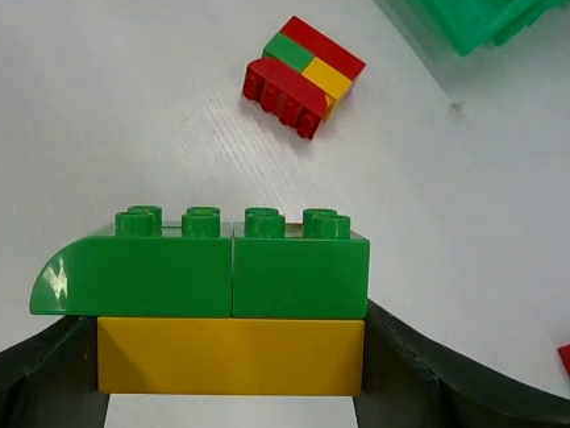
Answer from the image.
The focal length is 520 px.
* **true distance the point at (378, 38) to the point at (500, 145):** 125 millimeters
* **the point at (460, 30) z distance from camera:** 394 millimeters
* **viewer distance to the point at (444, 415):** 79 millimeters
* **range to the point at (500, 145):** 411 millimeters
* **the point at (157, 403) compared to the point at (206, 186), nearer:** the point at (157, 403)
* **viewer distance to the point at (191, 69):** 381 millimeters
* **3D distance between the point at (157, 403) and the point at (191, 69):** 235 millimeters
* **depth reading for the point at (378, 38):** 424 millimeters
